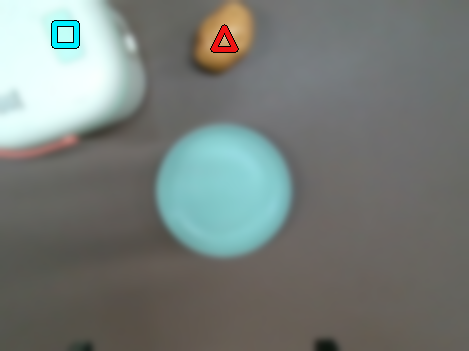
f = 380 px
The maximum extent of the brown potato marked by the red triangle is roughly 9 centimetres.
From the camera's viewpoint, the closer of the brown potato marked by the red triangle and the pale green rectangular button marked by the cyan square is the pale green rectangular button.
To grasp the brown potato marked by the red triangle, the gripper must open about 7 centimetres.
